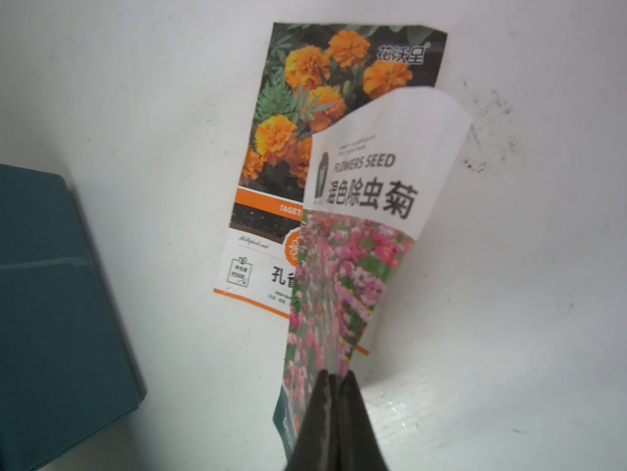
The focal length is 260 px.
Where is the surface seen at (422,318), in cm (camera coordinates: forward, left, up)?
(14.1, -6.0, -4.2)

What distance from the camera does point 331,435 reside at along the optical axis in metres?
0.066

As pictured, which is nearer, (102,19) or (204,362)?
(204,362)

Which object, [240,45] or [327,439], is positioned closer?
[327,439]

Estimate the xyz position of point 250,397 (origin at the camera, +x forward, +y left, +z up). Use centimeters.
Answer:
(18.0, 4.1, -10.1)

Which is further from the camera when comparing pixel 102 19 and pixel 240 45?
pixel 102 19

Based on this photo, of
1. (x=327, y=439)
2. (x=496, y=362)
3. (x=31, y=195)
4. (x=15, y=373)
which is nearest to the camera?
(x=327, y=439)

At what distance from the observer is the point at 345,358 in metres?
0.075

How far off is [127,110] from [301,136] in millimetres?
164

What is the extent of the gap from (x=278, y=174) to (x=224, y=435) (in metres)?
0.172

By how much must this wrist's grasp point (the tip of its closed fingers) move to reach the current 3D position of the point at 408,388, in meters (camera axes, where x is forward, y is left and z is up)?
(0.048, -0.047, -0.029)

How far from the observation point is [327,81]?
16.1 centimetres

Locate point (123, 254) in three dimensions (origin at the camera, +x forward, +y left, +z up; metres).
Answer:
(0.227, 0.156, -0.014)

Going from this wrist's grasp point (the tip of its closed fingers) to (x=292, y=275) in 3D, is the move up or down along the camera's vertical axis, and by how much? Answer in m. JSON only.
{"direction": "up", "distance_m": 0.027}

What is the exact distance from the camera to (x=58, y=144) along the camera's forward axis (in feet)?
0.858

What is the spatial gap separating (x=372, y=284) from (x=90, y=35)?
33.0 centimetres

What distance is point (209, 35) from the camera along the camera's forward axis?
0.648ft

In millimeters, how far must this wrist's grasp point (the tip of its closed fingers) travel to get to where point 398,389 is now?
71

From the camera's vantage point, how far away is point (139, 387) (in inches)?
8.57

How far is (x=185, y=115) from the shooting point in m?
0.205

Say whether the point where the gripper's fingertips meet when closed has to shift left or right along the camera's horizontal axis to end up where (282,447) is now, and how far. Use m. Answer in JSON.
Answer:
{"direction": "left", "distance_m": 0.025}

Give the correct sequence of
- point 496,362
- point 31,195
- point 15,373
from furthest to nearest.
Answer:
point 31,195
point 15,373
point 496,362

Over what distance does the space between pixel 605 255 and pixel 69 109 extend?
404 millimetres

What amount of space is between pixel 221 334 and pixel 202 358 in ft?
0.082

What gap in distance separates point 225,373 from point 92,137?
0.223m

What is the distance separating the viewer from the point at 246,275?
18.2 centimetres

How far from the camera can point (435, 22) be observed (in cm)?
14.1
